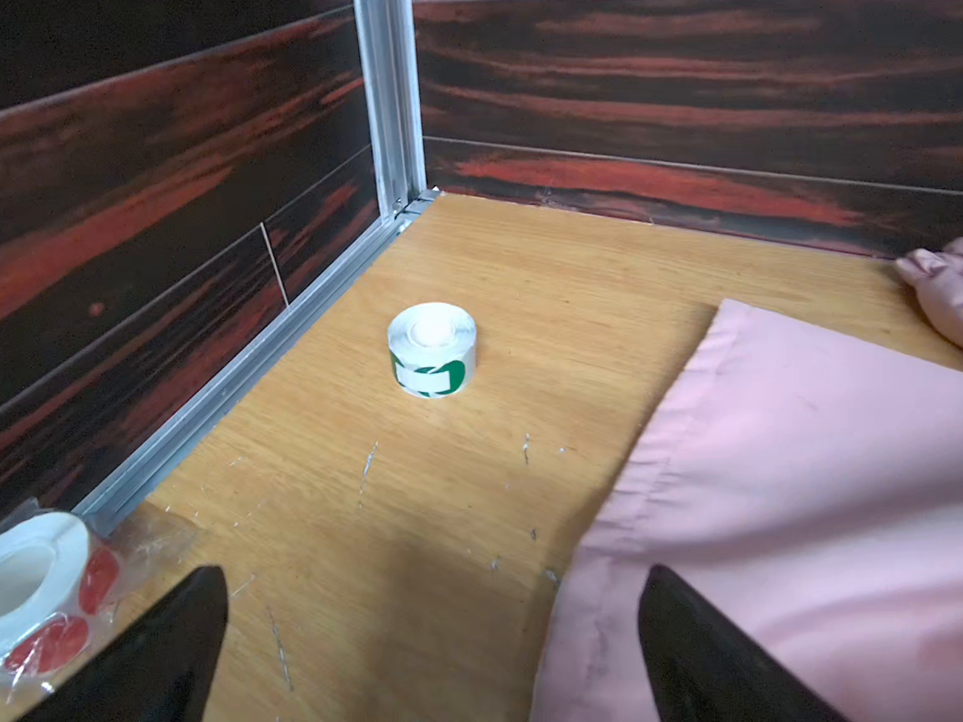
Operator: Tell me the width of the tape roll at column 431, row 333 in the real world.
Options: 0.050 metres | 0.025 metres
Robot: 0.050 metres
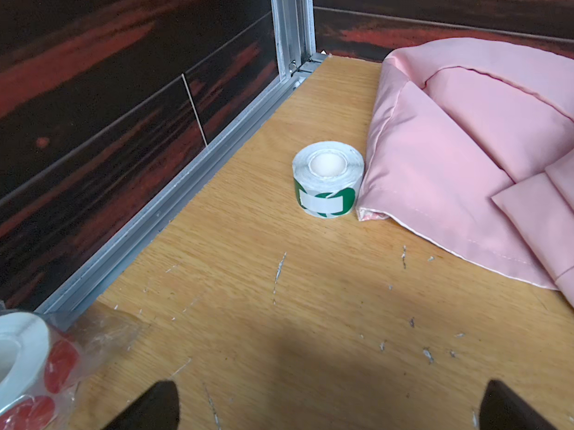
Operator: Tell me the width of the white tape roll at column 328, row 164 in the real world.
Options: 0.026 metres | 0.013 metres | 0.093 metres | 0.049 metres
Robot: 0.049 metres
